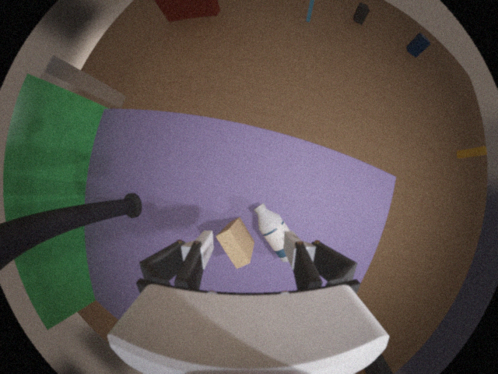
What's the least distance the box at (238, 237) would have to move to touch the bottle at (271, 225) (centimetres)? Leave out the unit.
3.5
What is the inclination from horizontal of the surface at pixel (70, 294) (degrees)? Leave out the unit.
90
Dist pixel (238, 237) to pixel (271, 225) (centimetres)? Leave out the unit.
8.6
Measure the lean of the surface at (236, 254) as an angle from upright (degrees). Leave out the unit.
90
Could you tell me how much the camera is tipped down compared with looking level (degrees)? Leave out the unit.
84
